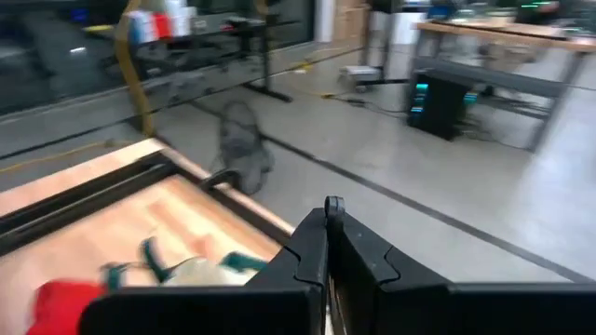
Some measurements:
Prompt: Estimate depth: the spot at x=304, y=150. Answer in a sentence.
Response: From the viewpoint of this photo, the spot at x=304, y=150 is 2398 mm away.

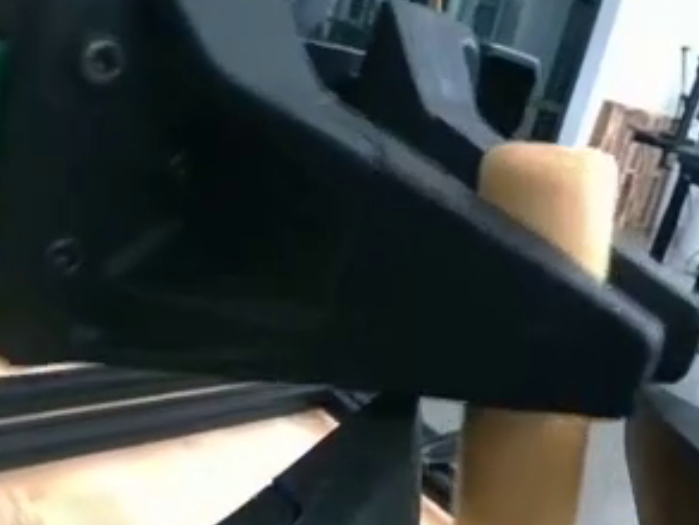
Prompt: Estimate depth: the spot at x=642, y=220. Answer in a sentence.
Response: From the viewpoint of this photo, the spot at x=642, y=220 is 5264 mm away.

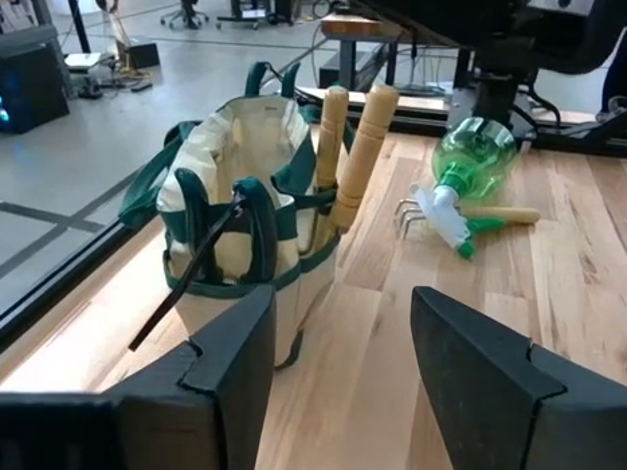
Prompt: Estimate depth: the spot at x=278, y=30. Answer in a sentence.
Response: From the viewpoint of this photo, the spot at x=278, y=30 is 5305 mm away.

